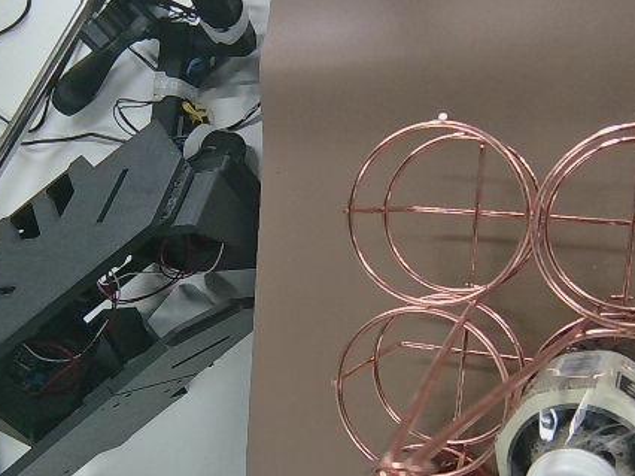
I need to know which of the spot at column 57, row 343 and the spot at column 315, row 136 is farther from the camera.
spot at column 57, row 343

distance from camera to the spot at column 400, row 106 in centimetres? Leave out the unit.
48

Which has the larger depth value, the spot at column 470, row 436 or the spot at column 178, row 276?
spot at column 178, row 276

what is distance of the spot at column 534, row 100 to the camera
I need it in centimetres. Leave out the unit.
44

From the camera, how far is the spot at column 273, row 193 in centimetres? Leave out the unit.
51

Estimate the real-world distance between the spot at column 400, row 106 and the spot at column 273, row 193. I need it in centimetres. Leave out the unit.
11

